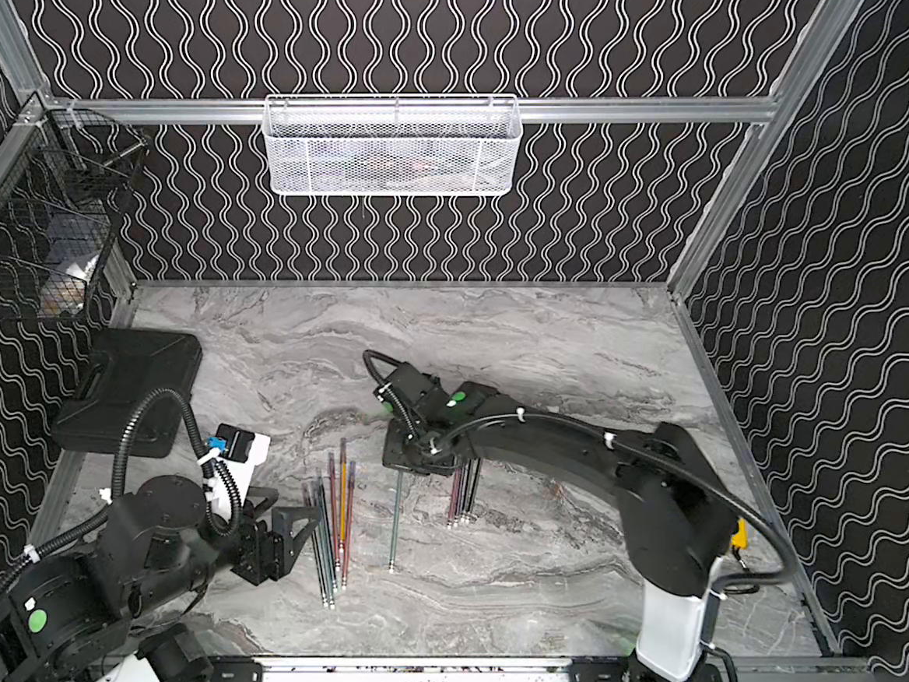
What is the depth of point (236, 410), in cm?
103.2
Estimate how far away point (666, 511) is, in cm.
49.4
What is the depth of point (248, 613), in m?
0.826
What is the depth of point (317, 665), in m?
0.795
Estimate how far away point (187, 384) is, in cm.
103.1
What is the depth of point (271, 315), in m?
1.184
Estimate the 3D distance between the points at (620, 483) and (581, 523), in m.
0.446
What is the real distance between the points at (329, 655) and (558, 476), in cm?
43.8
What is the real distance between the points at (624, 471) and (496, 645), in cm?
42.5
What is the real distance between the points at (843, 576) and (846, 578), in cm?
0.4
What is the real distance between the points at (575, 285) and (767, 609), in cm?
68.4
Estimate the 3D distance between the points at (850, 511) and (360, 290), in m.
0.878
